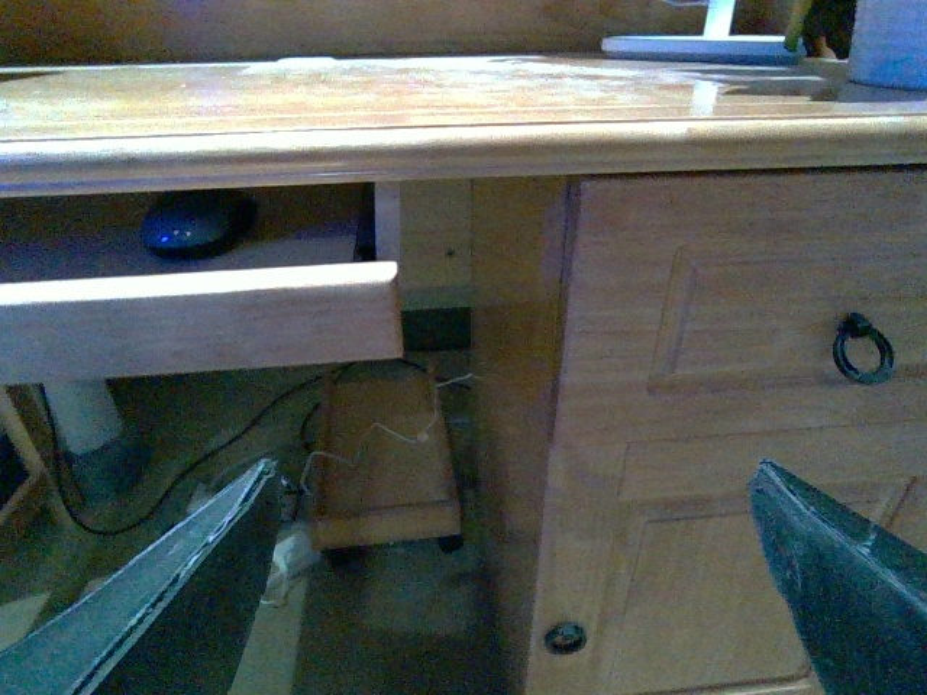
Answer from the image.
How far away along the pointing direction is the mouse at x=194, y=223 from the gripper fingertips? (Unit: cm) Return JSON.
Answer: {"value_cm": 22.9}
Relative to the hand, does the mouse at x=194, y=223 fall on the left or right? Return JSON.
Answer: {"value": "left"}
